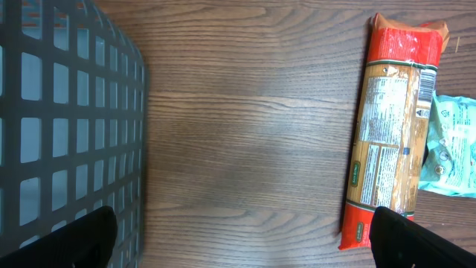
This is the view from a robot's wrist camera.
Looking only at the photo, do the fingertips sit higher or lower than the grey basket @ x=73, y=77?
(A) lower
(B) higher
A
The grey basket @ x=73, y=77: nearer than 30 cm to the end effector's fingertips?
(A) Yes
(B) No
A
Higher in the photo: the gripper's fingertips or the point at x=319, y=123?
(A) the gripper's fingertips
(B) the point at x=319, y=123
B
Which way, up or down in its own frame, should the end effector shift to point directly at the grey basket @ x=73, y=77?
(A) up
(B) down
A
